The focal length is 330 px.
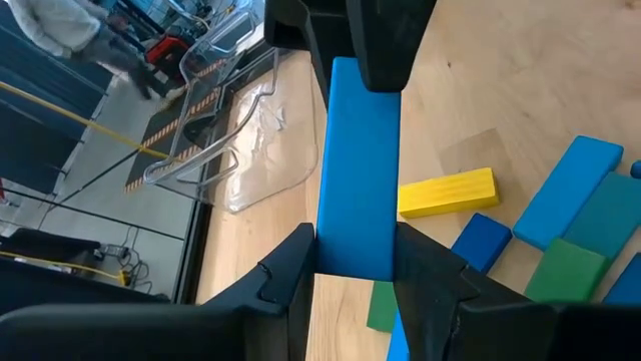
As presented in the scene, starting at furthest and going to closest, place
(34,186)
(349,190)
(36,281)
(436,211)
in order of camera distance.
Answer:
1. (34,186)
2. (36,281)
3. (436,211)
4. (349,190)

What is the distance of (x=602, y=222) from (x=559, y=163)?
43mm

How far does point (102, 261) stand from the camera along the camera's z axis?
2531 millimetres

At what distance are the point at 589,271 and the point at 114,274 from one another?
108.78 inches

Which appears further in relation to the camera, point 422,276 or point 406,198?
point 406,198

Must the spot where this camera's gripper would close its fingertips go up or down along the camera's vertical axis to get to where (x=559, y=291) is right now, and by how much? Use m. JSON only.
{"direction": "down", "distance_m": 0.036}

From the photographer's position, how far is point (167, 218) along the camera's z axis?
2.289 m

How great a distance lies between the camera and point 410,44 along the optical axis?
94 mm

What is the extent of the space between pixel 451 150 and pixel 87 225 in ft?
12.368

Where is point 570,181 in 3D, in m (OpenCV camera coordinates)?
(0.152, -0.002, 0.197)

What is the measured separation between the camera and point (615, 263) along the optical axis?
17.7 centimetres

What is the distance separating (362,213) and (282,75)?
0.442 metres

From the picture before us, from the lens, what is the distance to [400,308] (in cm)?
9.3

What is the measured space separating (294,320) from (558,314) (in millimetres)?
45

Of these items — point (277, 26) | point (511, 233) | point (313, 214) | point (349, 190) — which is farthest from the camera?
point (313, 214)

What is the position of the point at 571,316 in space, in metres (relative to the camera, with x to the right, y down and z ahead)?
(0.028, 0.015, 0.036)

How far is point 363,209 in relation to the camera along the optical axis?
99mm

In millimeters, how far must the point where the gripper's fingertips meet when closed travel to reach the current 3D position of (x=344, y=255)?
14

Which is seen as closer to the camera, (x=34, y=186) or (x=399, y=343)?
(x=399, y=343)

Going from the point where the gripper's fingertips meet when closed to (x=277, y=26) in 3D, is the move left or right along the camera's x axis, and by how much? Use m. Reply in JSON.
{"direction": "left", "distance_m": 0.036}

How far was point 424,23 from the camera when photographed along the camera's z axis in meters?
0.093

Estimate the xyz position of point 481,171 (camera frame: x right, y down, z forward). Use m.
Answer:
(0.113, -0.008, 0.232)

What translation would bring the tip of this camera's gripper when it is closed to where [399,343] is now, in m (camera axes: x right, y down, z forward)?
(0.038, 0.081, 0.093)

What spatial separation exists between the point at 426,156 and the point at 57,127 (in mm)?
5727

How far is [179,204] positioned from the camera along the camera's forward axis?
89.75 inches

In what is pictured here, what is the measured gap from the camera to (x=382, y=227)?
9.8cm

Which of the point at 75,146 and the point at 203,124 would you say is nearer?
the point at 203,124
